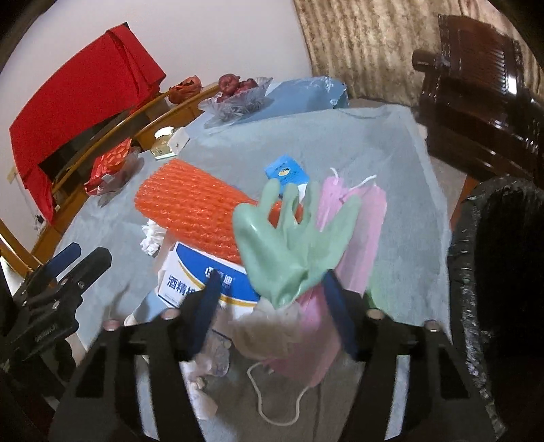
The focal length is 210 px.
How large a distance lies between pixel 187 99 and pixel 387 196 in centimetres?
137.6

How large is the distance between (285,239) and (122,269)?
32.4 centimetres

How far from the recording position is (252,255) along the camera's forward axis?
0.399 feet

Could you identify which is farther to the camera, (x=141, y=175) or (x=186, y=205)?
(x=141, y=175)

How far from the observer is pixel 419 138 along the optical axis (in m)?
0.233

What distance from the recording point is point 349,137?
0.322 m

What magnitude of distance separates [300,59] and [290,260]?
2.531 metres

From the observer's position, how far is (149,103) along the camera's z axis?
94.5cm

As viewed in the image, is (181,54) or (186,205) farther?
(181,54)

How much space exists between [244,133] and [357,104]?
1.777 m

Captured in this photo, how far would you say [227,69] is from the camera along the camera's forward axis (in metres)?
1.456

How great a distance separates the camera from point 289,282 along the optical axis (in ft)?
0.362

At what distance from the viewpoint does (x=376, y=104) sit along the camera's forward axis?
158.1 centimetres

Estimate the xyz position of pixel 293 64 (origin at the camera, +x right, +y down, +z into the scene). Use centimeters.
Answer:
(22.3, -173.7, 179.2)

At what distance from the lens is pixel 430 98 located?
70.2 cm

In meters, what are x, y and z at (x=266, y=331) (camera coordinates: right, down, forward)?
(-0.004, 0.065, 0.113)

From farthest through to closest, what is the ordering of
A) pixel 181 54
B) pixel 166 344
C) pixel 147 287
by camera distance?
pixel 181 54 → pixel 147 287 → pixel 166 344
